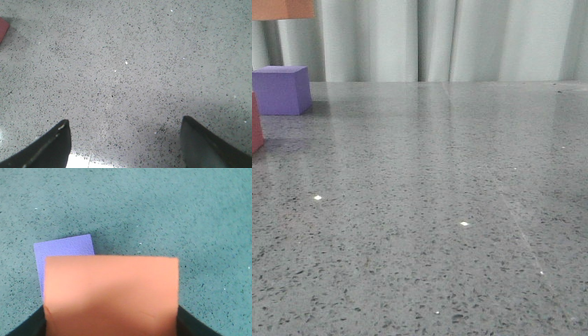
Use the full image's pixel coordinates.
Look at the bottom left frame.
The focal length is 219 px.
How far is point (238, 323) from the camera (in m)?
0.28
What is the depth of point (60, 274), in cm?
9.8
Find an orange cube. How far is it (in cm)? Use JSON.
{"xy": [111, 306], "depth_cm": 9.8}
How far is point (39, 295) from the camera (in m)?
0.28
